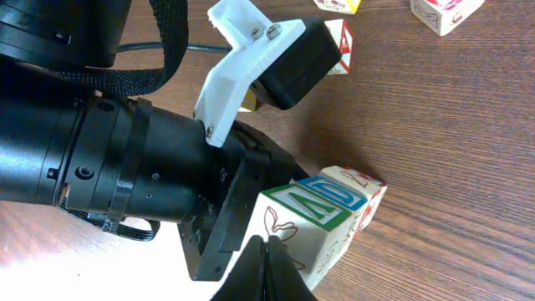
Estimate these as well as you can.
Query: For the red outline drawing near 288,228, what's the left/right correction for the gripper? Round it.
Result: Around 1 cm right.
